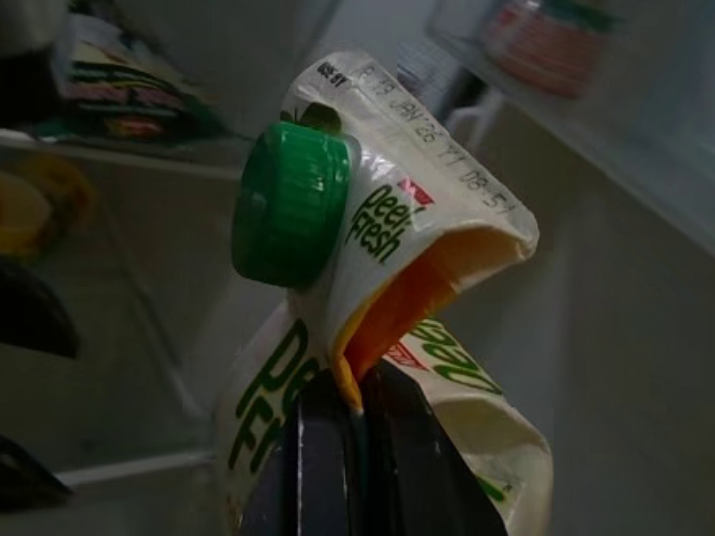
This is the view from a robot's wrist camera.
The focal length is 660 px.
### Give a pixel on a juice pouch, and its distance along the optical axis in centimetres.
column 383, row 310, 9.8 cm

